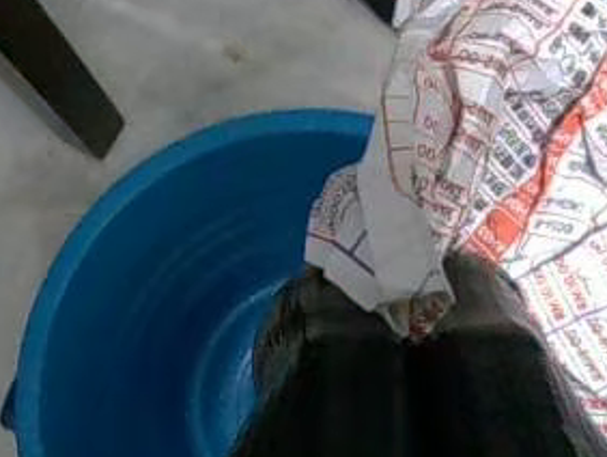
Query: Give me the range from the camera to point (493, 57). (Unit: meters) Just the number.
Result: 0.116
Query: depth from camera for point (41, 322)
(Unit: meters) Just the number.
Result: 0.395
Query: Judging by depth only, is point (470, 289) nearer to the viewer than point (580, 197)?
Result: yep
